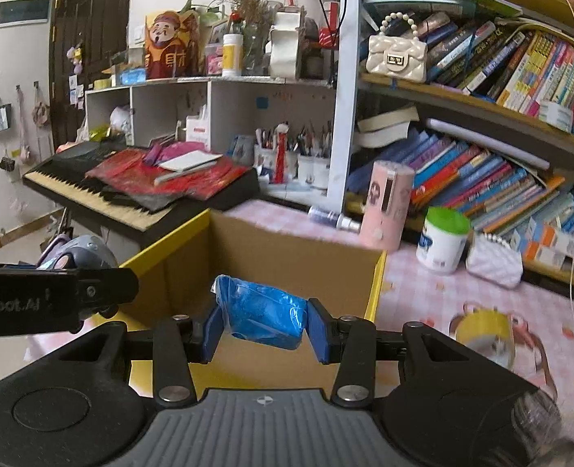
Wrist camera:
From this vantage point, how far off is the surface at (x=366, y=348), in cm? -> ~7.7 cm
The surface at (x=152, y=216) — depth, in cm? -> ~58.2 cm
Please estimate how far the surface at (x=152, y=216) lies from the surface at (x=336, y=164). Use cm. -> ~39.7 cm
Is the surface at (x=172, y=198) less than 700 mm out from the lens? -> Yes
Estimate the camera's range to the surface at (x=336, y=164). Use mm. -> ~623 mm
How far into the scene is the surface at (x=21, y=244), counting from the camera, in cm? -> ~164.6 cm
